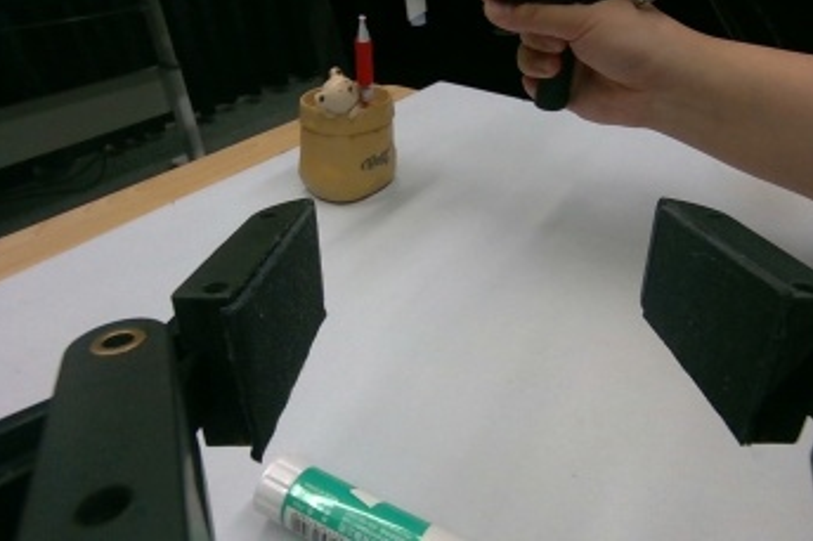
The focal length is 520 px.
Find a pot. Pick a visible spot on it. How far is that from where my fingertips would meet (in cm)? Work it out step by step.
Where the fingertips would meet: pixel (494, 267), depth: about 11.2 cm
Pot: pixel (348, 140), depth: about 39.8 cm
Forward = object depth - fingertip depth = 39.8 - 11.2 = 28.6 cm
Right of the fingertips: about -8.8 cm
Down from the fingertips: about -9.3 cm
Distance = sqrt(forward^2 + right^2 + down^2) = sqrt(28.6^2 + (-8.8)^2 + (-9.3)^2) = 31.3 cm
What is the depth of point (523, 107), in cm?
61.2
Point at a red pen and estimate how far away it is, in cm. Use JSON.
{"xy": [362, 50], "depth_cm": 36.1}
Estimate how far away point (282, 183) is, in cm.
45.8
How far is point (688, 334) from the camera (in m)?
0.10
